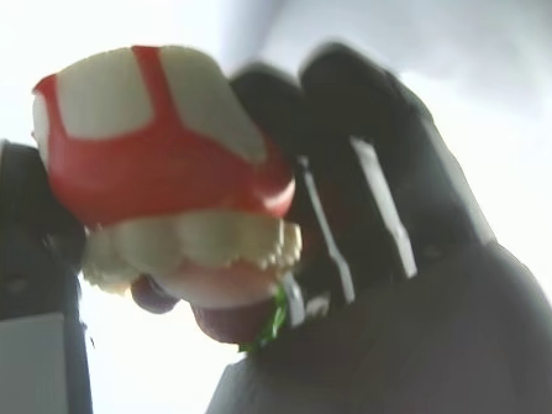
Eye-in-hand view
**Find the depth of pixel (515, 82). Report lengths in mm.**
roughly 190 mm

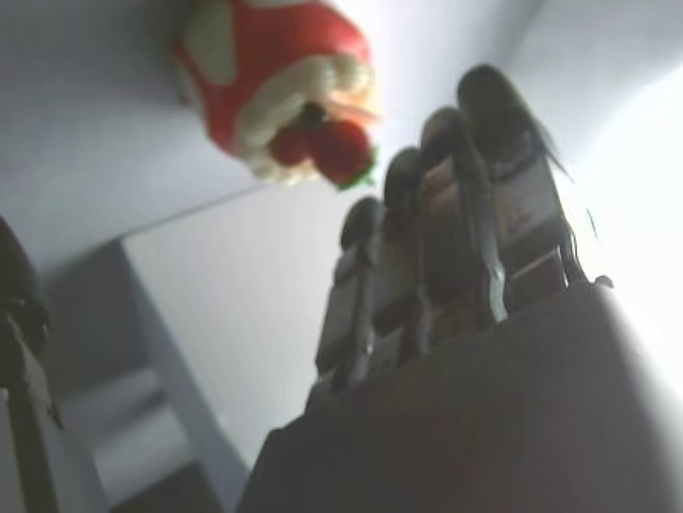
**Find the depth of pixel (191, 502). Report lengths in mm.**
roughly 818 mm

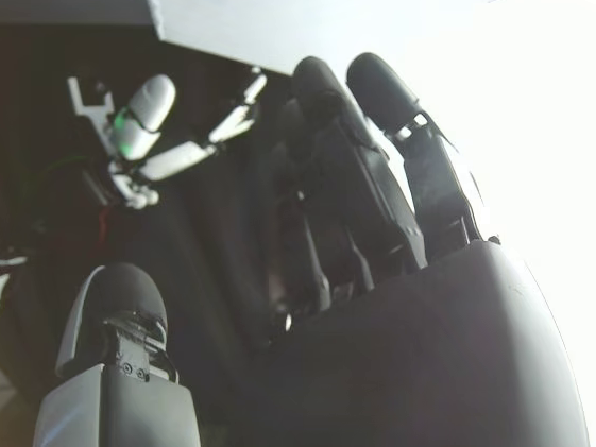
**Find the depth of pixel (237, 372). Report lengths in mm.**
roughly 886 mm

